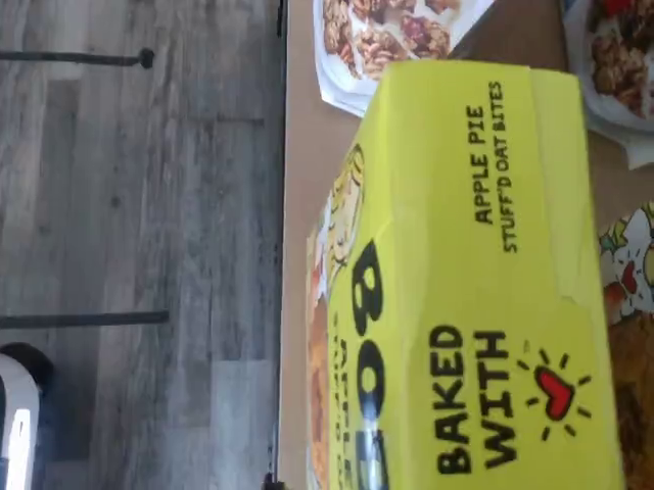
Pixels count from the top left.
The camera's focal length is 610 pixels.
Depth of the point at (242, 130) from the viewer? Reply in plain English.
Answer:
That's 108 centimetres.
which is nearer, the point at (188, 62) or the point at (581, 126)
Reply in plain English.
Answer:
The point at (581, 126) is in front.
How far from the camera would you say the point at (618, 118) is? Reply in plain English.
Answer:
Close to 30 centimetres.
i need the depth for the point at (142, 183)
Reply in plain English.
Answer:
The camera is 104 centimetres from the point at (142, 183).
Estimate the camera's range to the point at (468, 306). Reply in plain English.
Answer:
That's 13 centimetres.
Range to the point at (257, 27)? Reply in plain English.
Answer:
That's 114 centimetres.
